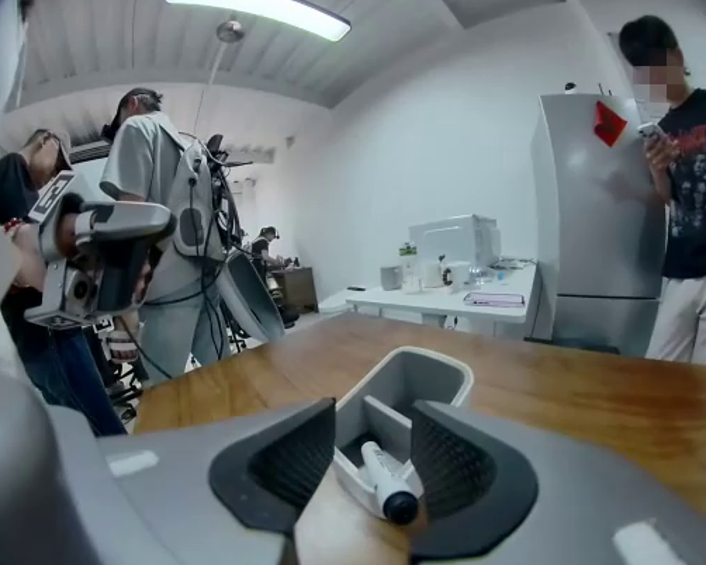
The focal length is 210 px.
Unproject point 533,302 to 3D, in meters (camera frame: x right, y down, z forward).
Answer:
(1.027, 0.103, 0.962)

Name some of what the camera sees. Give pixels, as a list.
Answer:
- marker [379, 478]

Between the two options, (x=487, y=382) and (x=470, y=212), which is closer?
(x=487, y=382)

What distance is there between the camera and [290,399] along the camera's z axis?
11.50 inches

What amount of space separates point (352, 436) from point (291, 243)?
375.4 cm

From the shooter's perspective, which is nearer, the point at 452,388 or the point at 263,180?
the point at 452,388

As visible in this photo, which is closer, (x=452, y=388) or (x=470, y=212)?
(x=452, y=388)

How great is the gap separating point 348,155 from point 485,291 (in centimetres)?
233.0

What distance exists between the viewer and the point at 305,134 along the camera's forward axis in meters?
2.855

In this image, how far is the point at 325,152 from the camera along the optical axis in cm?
258.1

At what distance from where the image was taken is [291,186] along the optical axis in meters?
3.366

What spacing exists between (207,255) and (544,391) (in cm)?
84.6

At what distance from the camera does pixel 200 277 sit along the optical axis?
1.999 feet

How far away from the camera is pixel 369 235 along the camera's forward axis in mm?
2269

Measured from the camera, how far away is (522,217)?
1.148 meters

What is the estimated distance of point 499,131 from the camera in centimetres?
112.3

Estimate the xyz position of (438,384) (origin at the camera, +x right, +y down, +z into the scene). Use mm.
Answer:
(86, 104, 190)

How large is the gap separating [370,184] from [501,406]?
2.257 m
